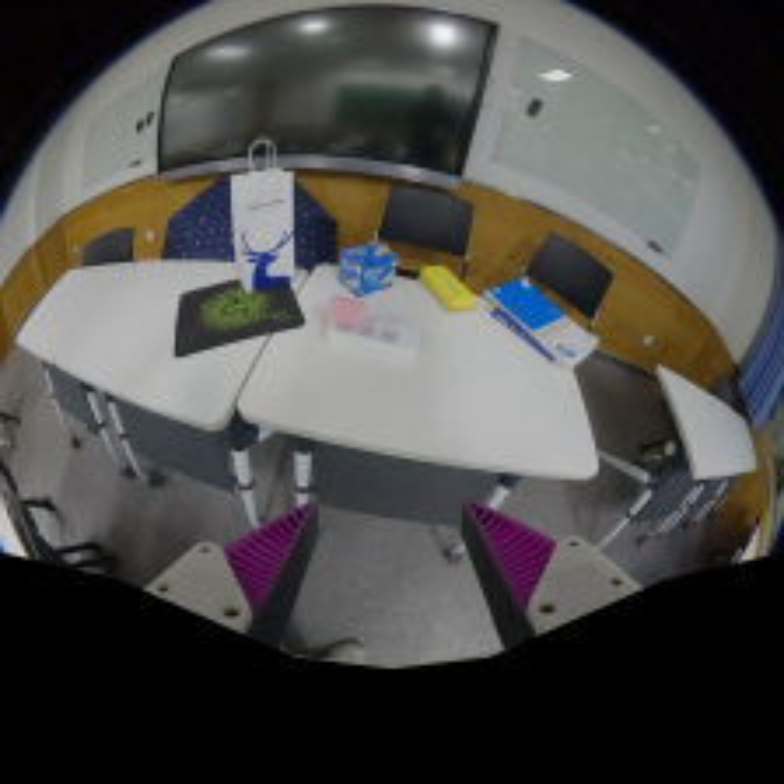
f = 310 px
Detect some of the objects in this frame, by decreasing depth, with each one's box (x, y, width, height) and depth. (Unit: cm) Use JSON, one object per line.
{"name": "black chair", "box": [525, 234, 87, 92], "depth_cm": 130.4}
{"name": "black chair", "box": [374, 186, 98, 94], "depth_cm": 129.4}
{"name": "yellow box", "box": [420, 266, 56, 46], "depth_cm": 73.8}
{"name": "blue patterned box", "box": [340, 242, 59, 56], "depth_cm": 65.1}
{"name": "white power strip", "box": [326, 322, 94, 38], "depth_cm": 58.5}
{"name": "black mouse pad", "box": [175, 280, 129, 77], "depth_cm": 58.3}
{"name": "pink sticky note pad", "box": [329, 298, 35, 28], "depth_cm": 54.5}
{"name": "white paper bag", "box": [231, 168, 63, 122], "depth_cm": 50.2}

